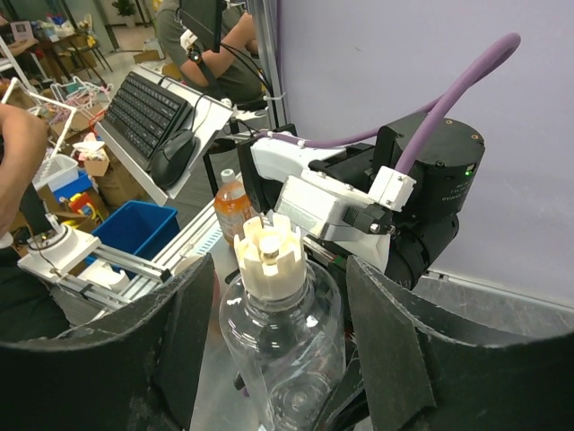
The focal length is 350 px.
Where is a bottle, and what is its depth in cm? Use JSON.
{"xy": [282, 305], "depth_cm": 16.3}
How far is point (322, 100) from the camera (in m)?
0.695
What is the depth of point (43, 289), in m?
0.916
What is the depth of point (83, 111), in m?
2.941
